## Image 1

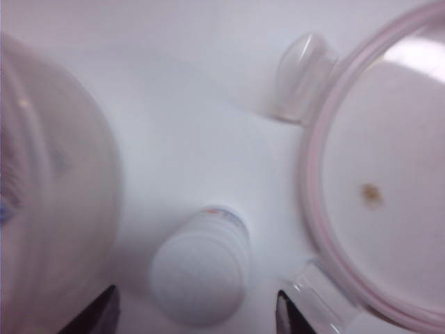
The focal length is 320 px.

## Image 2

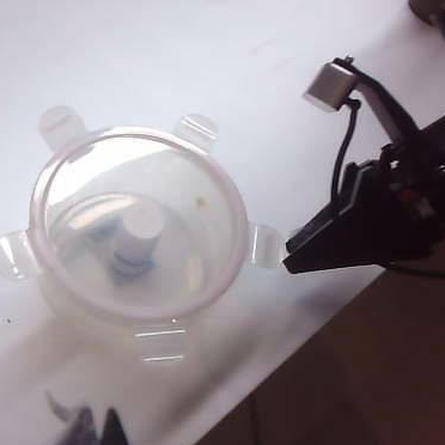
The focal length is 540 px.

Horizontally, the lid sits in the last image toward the left.
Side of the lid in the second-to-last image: right.
